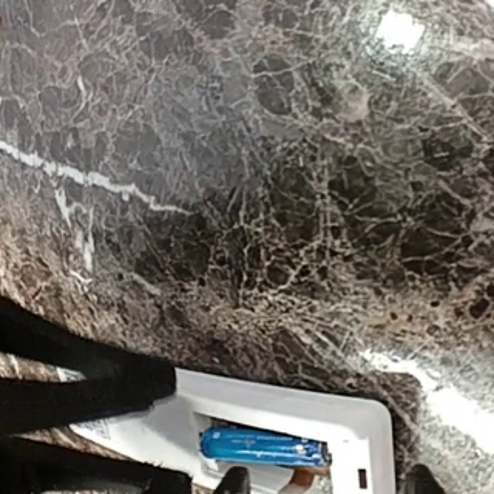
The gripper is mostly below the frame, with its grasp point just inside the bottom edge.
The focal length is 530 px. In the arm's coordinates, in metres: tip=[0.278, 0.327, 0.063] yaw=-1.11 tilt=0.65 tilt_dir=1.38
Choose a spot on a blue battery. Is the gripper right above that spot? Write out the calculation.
Blue battery: at (224, 443)
Going straight down, the gripper lands at: (425, 397)
Error right in the image: about -0.055 m
Error up in the image: about -0.019 m
Image right, in the arm's axes = (cos(yaw), sin(yaw)) = (cos(-1.11), sin(-1.11)) = (0.445, -0.896)
Image up, in the arm's axes = (-sin(yaw), cos(yaw)) = (0.896, 0.445)
Move = error right * image right + error up * image up = -0.055 * (0.445, -0.896) + (-0.019) * (0.896, 0.445) = (-0.041, 0.041) m
Target = tip + move = (0.278, 0.327) + (-0.041, 0.041) = (0.237, 0.368) m
Distance to move = sqrt((-0.041)^2 + 0.041^2) = 0.058 m
Lined up (within 0.02 m)? 0.058 >= 0.02, so no
